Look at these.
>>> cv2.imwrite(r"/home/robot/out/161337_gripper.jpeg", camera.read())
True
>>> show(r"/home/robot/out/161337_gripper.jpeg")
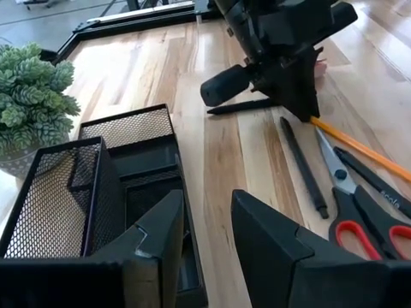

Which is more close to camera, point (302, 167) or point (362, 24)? point (302, 167)
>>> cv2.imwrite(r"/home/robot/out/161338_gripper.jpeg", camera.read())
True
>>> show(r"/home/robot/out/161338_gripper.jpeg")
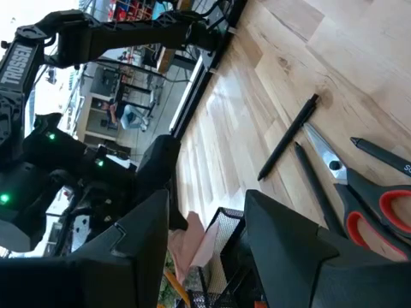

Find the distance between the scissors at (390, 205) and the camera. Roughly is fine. 9 in
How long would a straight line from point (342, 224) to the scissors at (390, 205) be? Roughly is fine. 2 in
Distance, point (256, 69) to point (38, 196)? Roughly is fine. 17 in
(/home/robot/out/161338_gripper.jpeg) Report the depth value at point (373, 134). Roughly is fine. 11 in
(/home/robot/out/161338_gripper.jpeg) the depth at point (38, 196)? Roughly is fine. 9 in
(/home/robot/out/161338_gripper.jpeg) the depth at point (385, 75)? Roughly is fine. 11 in
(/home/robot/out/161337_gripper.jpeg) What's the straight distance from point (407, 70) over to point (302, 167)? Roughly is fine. 9 in
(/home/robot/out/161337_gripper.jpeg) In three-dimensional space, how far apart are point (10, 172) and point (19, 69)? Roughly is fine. 5 in
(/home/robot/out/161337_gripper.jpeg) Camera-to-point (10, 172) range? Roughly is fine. 12 in
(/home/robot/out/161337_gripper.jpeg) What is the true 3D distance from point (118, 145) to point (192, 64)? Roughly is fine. 9 in
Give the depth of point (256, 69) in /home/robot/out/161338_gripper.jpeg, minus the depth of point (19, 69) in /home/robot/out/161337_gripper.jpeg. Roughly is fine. 10 in
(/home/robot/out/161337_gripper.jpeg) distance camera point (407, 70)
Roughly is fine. 15 in
